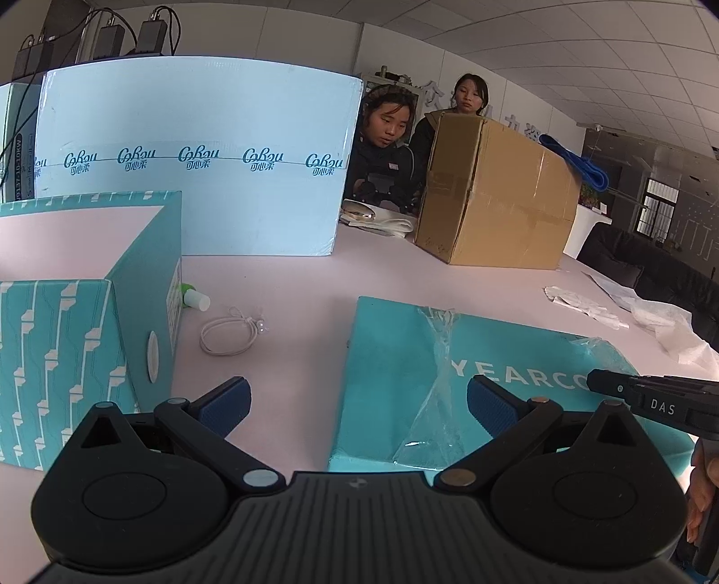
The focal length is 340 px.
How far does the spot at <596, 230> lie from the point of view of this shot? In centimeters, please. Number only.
195.6
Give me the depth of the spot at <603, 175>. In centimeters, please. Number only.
60.7
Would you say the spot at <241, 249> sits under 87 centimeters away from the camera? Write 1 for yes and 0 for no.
1
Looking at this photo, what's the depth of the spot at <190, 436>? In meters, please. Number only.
0.073
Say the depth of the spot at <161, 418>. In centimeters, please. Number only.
7.9
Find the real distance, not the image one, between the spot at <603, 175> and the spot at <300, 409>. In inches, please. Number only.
32.5
